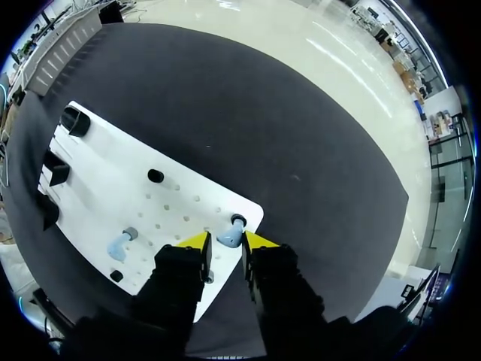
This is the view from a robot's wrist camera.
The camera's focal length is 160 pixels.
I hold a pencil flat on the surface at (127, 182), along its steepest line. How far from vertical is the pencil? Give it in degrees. 90
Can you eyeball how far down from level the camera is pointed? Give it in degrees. 78
